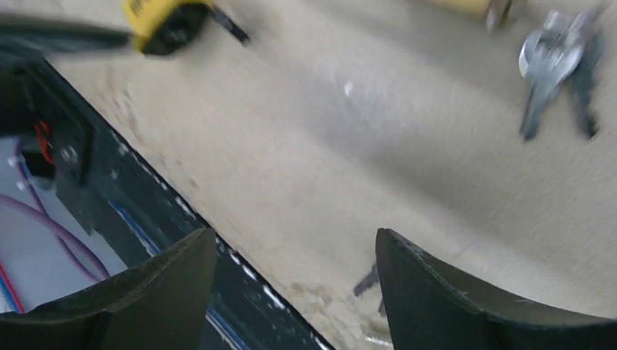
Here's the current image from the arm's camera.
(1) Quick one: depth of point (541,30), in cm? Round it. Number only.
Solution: 14
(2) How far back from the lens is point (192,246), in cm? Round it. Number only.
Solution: 11
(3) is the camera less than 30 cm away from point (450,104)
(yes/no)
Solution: yes
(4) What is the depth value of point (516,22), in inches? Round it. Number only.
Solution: 6
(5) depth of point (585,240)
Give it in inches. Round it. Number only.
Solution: 6
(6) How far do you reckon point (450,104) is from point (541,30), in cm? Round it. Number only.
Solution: 4
